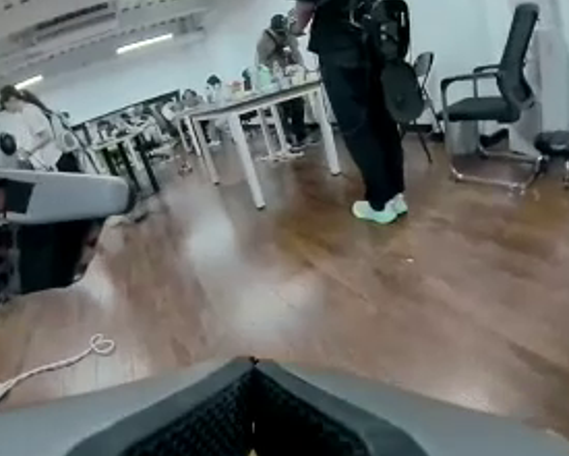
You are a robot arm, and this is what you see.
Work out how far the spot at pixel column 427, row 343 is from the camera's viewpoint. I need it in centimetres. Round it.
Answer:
I'd estimate 85 centimetres.
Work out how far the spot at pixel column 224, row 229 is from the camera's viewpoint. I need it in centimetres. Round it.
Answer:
I'd estimate 198 centimetres.
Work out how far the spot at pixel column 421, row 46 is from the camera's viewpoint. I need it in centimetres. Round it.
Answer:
I'd estimate 202 centimetres.
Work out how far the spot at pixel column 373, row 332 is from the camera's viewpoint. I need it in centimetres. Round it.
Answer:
I'd estimate 95 centimetres.
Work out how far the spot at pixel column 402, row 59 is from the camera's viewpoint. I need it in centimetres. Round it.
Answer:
I'd estimate 114 centimetres.
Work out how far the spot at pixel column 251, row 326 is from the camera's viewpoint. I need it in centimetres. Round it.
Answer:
I'd estimate 112 centimetres.
